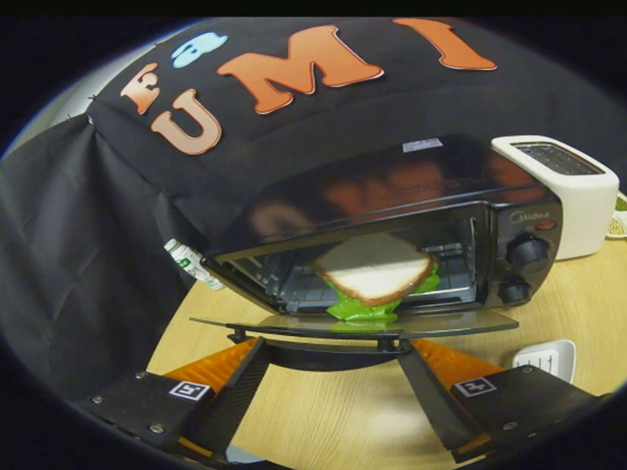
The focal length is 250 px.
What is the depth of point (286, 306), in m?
0.378
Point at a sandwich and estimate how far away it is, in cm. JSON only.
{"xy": [375, 268], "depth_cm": 29.1}
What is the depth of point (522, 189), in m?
0.139
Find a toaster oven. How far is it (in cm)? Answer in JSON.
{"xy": [438, 192], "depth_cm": 18.1}
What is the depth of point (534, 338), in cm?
20.4
